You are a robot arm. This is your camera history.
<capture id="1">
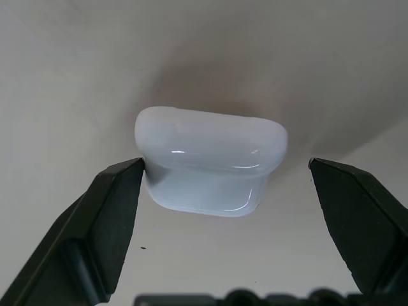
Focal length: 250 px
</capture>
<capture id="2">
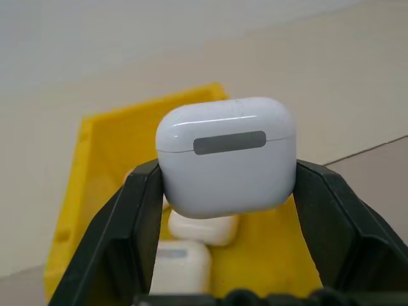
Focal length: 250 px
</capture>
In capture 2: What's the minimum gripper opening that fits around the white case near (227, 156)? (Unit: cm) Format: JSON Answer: {"result_cm": 4.9}
